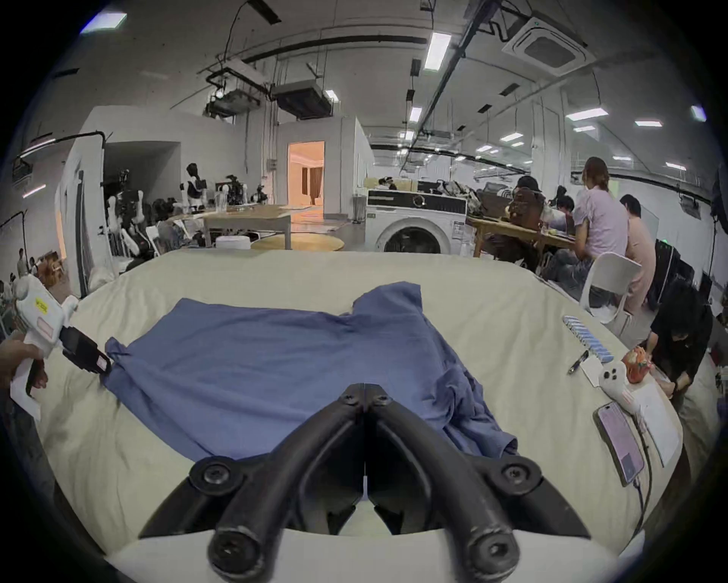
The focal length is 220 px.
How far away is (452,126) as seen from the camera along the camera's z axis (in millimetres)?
5891

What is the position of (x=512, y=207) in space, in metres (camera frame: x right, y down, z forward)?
(0.980, -0.554, 1.139)

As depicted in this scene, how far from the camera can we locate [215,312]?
1.338 feet

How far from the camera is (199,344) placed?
313 millimetres

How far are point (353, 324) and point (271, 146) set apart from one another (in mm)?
6567

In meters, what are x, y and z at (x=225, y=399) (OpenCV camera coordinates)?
(-0.185, 0.144, 0.226)

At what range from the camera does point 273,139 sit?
4784mm

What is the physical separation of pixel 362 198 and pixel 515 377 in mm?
6090

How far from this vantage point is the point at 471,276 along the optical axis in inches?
27.55

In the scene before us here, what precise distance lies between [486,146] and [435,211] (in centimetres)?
792.6

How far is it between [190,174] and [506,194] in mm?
4308

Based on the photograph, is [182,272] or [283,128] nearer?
[182,272]

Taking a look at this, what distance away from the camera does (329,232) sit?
4.200m

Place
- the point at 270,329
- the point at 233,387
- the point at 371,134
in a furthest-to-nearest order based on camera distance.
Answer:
the point at 371,134 > the point at 270,329 > the point at 233,387

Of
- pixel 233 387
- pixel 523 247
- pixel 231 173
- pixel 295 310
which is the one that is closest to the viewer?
pixel 233 387

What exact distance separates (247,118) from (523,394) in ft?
23.138

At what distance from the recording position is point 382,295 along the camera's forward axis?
0.401 metres

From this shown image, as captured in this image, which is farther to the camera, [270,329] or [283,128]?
[283,128]

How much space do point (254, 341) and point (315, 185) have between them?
6.403 meters

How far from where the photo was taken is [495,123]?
16.870 ft

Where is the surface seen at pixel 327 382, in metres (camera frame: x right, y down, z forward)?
(-0.049, 0.123, 0.276)

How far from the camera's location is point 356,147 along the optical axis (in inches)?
205.36

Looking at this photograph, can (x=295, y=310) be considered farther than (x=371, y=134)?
No
